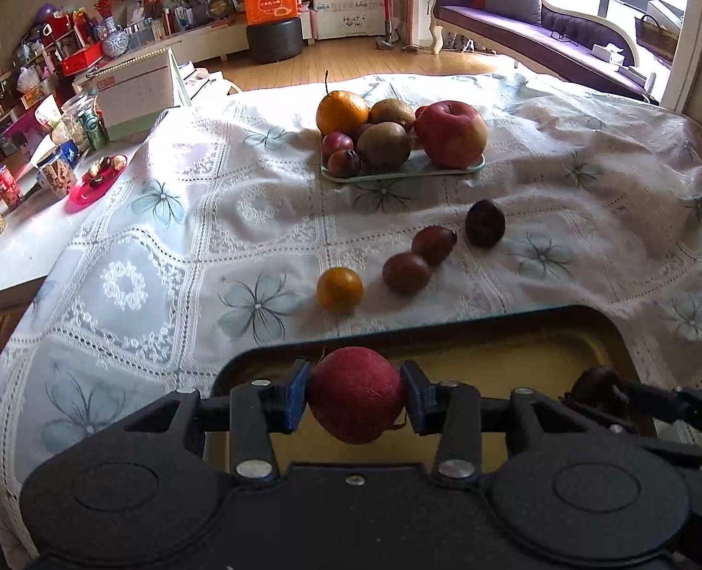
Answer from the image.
Looking from the camera, how much further away is the surface at 169,164 than the surface at 113,271? No need to be exact. Don't use digits. -> fourteen centimetres
Looking from the camera, how much further away is the surface at 510,95 than the surface at 135,255? No need to be exact. Don't use digits. -> thirty-two centimetres
Looking from the camera, how much further away is the surface at 540,140 than the surface at 152,357? No need to be exact. Don't use digits. -> fourteen centimetres
Range to the surface at 424,124? No need to be exact. Don't use digits. -> thirty-three centimetres
Please give distance of the surface at 152,357 from the surface at 113,271. No need to be exact. Don't use digits. -> eight centimetres
what's the real distance the surface at 169,164 to the surface at 135,255
No need to be exact. Don't use digits. -> seventeen centimetres
